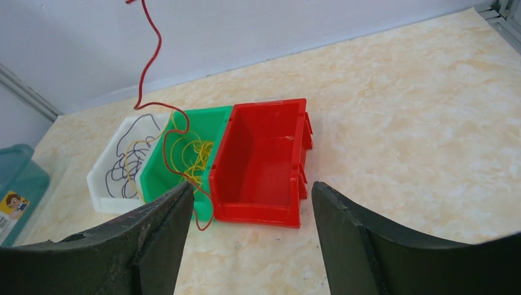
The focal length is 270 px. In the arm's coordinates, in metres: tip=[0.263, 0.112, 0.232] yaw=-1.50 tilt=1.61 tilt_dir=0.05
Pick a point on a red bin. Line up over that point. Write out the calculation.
Red bin: at (257, 175)
Where the gripper would land: (319, 290)
Offset right in the picture ≈ -0.071 m
Offset up in the picture ≈ 0.174 m
Picture right, in the arm's axes = (cos(yaw), sin(yaw)) = (cos(-1.50), sin(-1.50)) = (0.071, -0.997)
Picture up, in the arm's axes = (-sin(yaw), cos(yaw)) = (0.997, 0.071)
Move = offset right · picture right + offset up · picture up = -0.071 · (0.071, -0.997) + 0.174 · (0.997, 0.071) = (0.168, 0.083) m
New position = tip + move = (0.263, 0.112) + (0.168, 0.083) = (0.431, 0.195) m
Length of the move = √(0.168² + 0.083²) = 0.187 m
Lined up before the move (within 0.02 m)? 0.187 ≥ 0.02, so no
